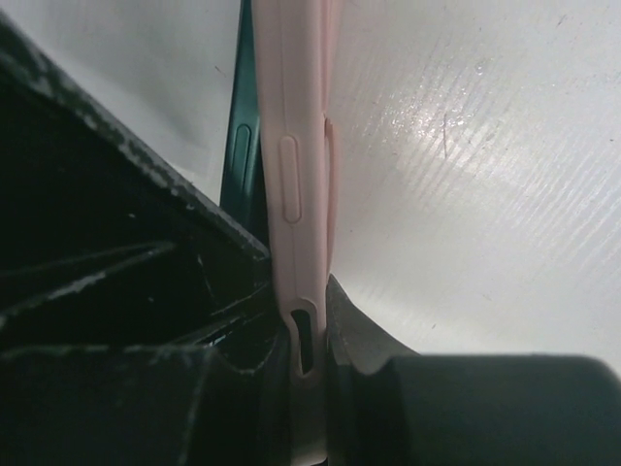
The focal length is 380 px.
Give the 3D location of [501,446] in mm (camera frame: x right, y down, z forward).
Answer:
(15, 16, 29)

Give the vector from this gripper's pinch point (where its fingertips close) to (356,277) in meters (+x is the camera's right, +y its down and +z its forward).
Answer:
(0.020, -0.001, 0.011)

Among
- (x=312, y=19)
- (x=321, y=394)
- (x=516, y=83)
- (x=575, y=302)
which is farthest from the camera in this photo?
(x=575, y=302)

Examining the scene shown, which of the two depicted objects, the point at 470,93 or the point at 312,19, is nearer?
the point at 312,19

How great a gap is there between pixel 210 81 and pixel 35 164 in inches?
4.28

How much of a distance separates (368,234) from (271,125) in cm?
9.4

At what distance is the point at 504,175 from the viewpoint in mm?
138

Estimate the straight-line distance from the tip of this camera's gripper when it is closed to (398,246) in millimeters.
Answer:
39

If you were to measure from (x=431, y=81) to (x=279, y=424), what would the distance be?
0.382 ft

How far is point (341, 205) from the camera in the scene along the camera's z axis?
0.492ft

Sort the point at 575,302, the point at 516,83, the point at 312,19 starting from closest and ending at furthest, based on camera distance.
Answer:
the point at 312,19 → the point at 516,83 → the point at 575,302

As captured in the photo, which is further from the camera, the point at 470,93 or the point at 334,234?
the point at 334,234

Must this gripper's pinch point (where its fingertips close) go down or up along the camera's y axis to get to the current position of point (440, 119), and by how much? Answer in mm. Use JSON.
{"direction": "up", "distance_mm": 60}

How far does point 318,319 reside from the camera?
8.4 cm

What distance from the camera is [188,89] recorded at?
14.0 centimetres

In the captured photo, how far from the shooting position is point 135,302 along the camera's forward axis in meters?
0.06

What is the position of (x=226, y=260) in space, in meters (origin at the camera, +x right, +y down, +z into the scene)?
(-0.016, 0.004, 0.070)

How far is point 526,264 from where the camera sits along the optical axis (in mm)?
150

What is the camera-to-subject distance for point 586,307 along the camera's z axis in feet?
0.50

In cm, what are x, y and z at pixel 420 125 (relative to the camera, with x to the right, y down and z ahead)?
(3.9, -4.0, 13.5)

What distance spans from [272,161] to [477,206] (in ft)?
0.34

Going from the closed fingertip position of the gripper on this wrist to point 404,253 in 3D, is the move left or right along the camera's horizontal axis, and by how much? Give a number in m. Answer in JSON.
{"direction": "right", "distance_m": 0.039}

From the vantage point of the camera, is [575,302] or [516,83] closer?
[516,83]

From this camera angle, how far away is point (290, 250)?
7.6cm

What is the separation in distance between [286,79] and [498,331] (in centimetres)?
14.7

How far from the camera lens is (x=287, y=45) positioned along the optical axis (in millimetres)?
61
